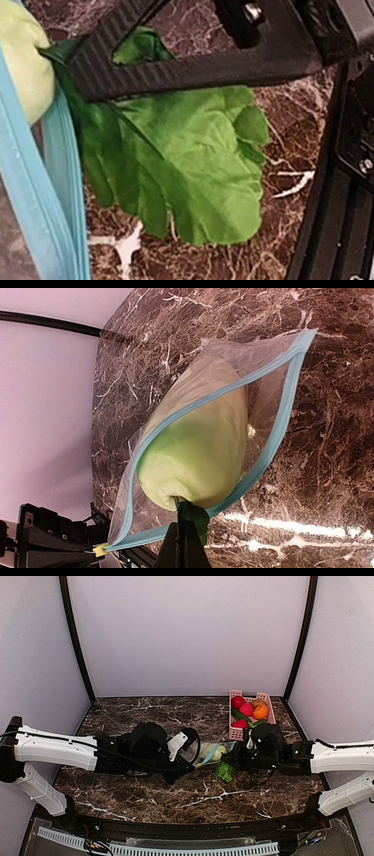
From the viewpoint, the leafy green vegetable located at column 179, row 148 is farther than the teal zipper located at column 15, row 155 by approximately 29 mm.
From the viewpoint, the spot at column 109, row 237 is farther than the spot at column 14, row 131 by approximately 156 mm.
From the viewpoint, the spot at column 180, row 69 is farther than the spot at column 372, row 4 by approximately 32 mm.
